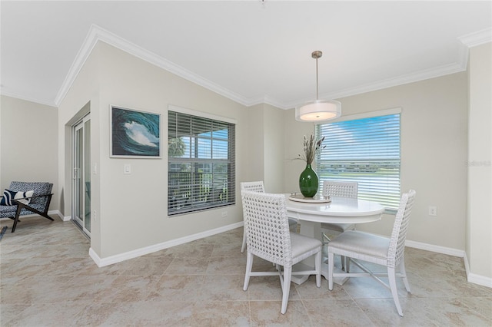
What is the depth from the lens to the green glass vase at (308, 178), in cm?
237.9
